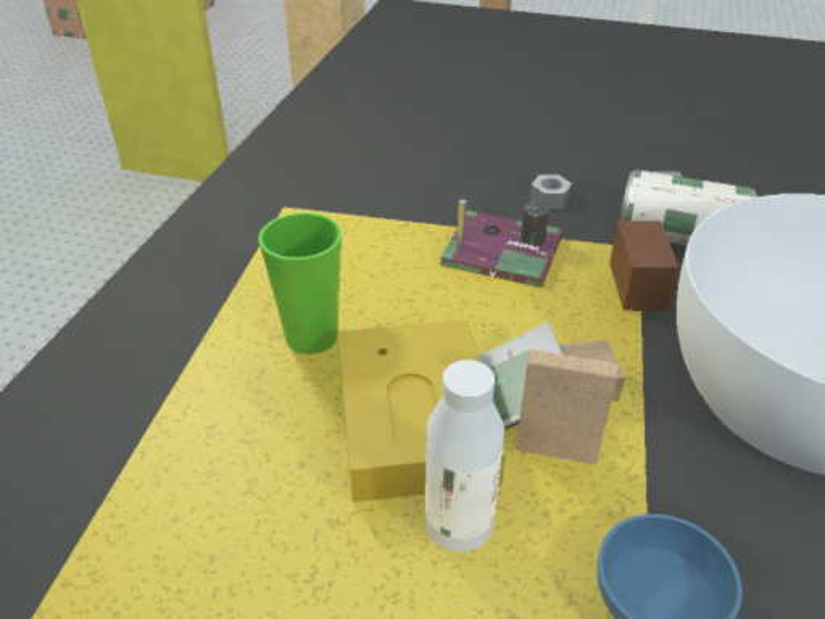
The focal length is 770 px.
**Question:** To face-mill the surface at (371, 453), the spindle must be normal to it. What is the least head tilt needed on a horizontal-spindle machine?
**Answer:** around 90 deg

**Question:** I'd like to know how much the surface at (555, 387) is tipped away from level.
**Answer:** around 90 deg

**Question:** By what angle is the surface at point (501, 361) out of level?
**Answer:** around 29 deg

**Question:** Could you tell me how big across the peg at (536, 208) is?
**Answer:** around 2.5 centimeters

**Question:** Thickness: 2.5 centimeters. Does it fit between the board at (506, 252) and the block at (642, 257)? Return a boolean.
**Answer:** true

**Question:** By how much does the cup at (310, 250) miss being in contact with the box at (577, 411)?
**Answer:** around 17.4 centimeters

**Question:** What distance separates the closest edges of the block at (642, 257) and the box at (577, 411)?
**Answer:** around 17.3 centimeters

